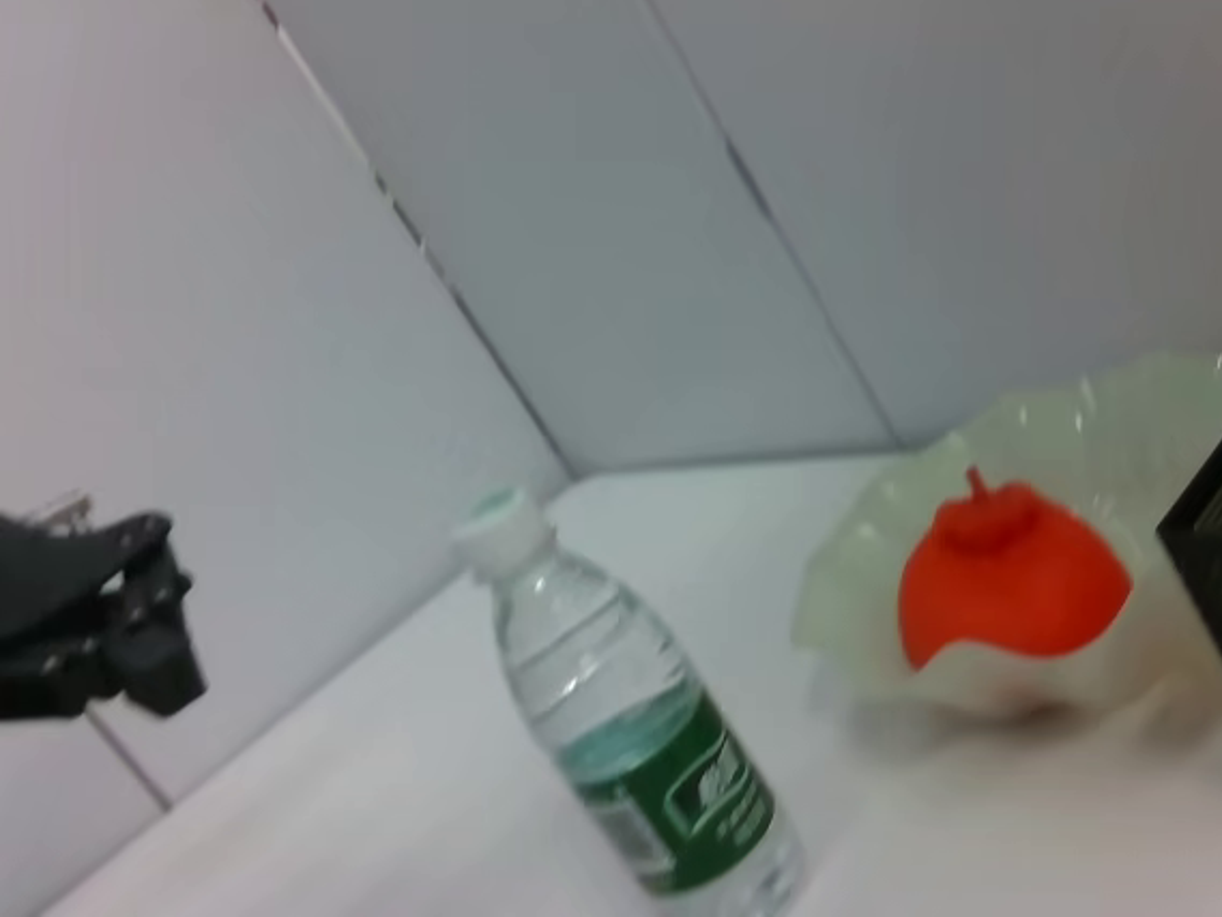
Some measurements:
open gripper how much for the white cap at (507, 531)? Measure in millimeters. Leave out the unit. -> 30
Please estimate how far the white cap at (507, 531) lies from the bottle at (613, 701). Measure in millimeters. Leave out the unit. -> 68
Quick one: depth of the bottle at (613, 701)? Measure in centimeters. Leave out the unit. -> 43.8
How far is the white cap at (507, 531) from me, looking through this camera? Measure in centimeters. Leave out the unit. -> 43.1
